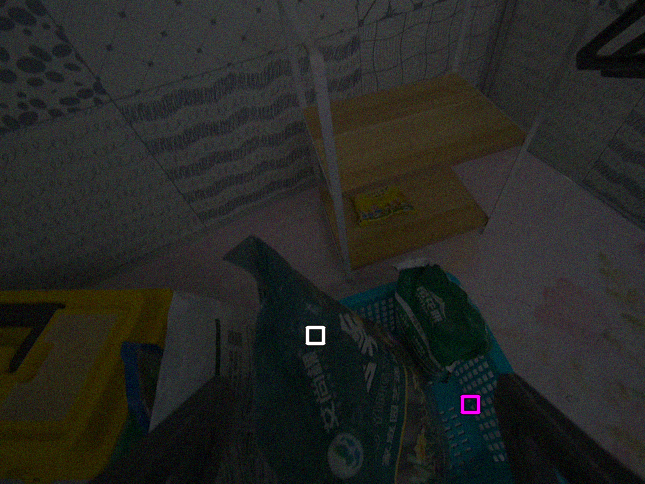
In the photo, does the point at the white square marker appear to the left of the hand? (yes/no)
yes
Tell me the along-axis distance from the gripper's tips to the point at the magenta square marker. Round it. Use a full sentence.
The remaining forward travel before the fingers are even with the point at the magenta square marker is 18 cm.
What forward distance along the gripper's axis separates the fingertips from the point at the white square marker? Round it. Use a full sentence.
The approach-axis offset between the TCP and the point at the white square marker is 6 cm.
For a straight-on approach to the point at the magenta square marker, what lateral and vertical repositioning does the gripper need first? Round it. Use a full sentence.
To aim the arm at the point at the magenta square marker, jog it 15 cm right and 28 cm down.
